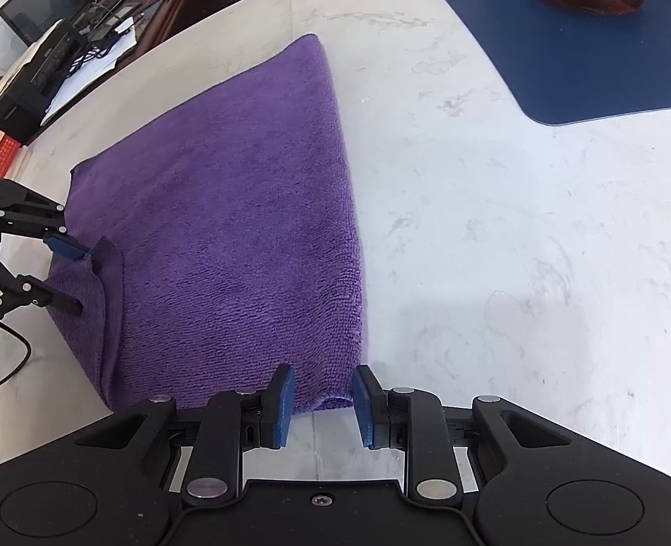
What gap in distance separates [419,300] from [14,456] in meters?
0.398

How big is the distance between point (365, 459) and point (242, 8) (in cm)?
52.2

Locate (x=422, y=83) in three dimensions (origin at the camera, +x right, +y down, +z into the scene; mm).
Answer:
(62, -132, 245)

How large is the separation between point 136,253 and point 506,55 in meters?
0.315

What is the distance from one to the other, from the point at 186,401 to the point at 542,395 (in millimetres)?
189

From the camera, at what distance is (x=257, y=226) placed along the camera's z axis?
23.8cm

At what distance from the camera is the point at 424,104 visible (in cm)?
23.7

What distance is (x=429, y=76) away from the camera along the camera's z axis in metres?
0.247

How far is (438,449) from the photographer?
68mm

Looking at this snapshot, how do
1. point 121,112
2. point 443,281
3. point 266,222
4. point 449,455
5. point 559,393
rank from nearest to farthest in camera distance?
point 449,455 → point 559,393 → point 443,281 → point 266,222 → point 121,112

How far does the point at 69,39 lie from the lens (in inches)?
28.47

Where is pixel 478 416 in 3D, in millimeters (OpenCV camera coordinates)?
(34, 33, 83)

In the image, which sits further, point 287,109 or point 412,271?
point 287,109

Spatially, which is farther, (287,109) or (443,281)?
(287,109)

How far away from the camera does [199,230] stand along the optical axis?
0.256m

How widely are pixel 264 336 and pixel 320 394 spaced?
47mm

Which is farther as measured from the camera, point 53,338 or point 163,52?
point 163,52

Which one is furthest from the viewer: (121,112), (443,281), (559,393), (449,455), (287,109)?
(121,112)

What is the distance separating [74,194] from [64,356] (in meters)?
0.201

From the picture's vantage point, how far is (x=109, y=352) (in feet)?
0.788

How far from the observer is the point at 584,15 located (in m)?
0.222

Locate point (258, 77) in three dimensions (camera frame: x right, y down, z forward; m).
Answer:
(-0.066, -0.173, 0.311)

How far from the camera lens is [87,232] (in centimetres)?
31.9
